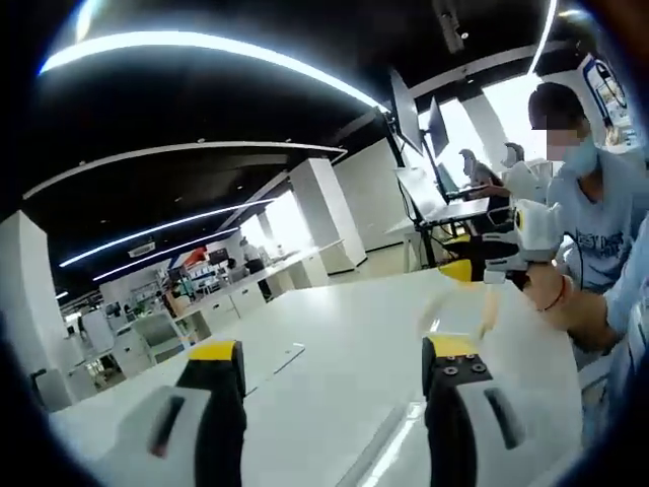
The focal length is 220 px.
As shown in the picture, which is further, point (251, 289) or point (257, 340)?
point (251, 289)

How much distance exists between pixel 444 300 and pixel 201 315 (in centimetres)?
235.8

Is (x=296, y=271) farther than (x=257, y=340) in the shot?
Yes

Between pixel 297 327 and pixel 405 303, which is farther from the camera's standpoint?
pixel 297 327

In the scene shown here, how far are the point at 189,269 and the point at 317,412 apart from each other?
5265 mm

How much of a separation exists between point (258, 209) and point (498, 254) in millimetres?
6267

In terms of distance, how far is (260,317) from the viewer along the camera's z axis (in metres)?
0.927

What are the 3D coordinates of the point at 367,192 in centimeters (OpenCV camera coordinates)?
(92.9, -125.0, 519.8)

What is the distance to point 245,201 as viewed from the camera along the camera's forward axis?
5486mm

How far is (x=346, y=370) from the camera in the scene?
1.176 feet

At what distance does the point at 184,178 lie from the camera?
9.651ft

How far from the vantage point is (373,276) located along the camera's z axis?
3.557 metres

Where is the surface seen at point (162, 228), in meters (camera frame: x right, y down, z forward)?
(-4.082, -0.329, 4.028)

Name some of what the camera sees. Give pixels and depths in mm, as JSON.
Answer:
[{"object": "white table", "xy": [335, 324], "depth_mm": 594}, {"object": "flat strip", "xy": [273, 362], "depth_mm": 474}]

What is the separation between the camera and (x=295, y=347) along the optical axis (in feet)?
1.726

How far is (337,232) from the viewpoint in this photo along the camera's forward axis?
15.207 feet

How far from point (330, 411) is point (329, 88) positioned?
139.09 inches

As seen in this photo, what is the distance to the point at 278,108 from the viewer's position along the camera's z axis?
2664 mm
